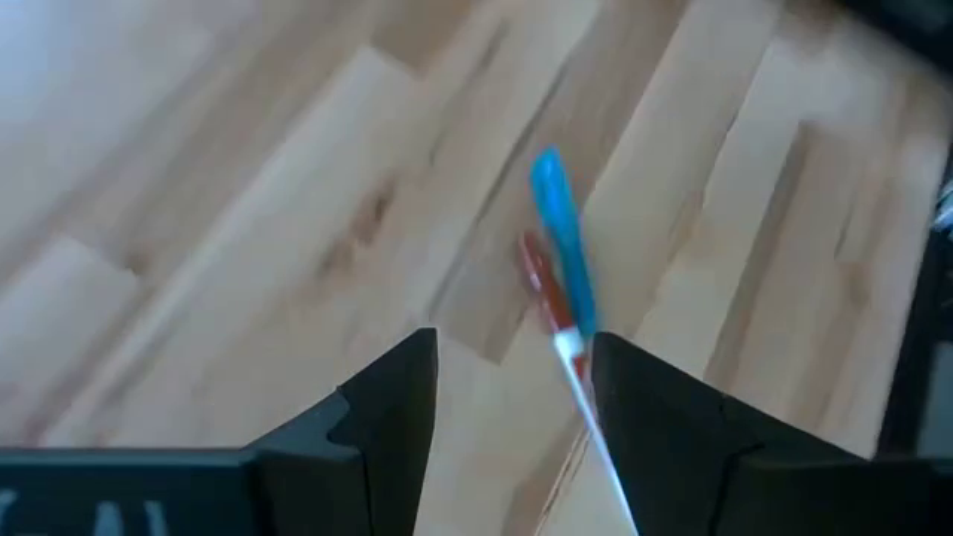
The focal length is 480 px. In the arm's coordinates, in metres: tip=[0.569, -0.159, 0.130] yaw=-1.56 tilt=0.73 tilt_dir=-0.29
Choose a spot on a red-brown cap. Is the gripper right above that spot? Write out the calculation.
Red-brown cap: pixel (554, 304)
Where the gripper would land: (444, 398)
Error right in the image ≈ 0.046 m
Error up in the image ≈ 0.041 m
Image right, in the arm's axes = (cos(yaw), sin(yaw)) = (cos(-1.56), sin(-1.56)) = (0.011, -1.000)
Image up, in the arm's axes = (-sin(yaw), cos(yaw)) = (1.000, 0.011)
Move = error right × image right + error up × image up = 0.046 × (0.011, -1.000) + 0.041 × (1.000, 0.011) = (0.042, -0.046) m
Goal = tip + move = (0.569, -0.159) + (0.042, -0.046) = (0.611, -0.205) m
Distance to move = √(0.042² + (-0.046)²) = 0.062 m
Lined up (within 0.02 m)? 0.062 ≥ 0.02, so no
